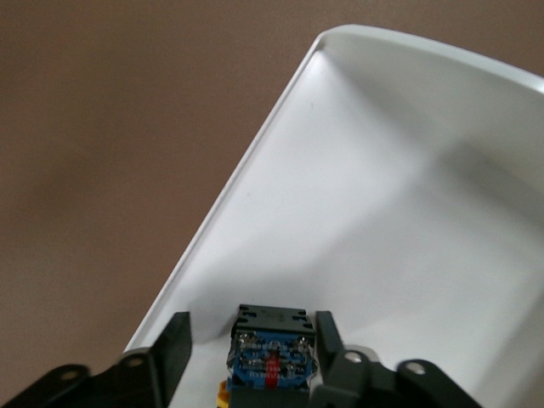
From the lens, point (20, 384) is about 31 cm away.
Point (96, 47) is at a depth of 28 cm.
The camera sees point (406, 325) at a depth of 17 cm.
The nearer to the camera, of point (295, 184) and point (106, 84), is point (295, 184).
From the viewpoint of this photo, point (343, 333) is 17 cm away.
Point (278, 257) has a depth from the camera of 16 cm.
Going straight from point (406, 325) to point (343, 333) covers 3 cm.
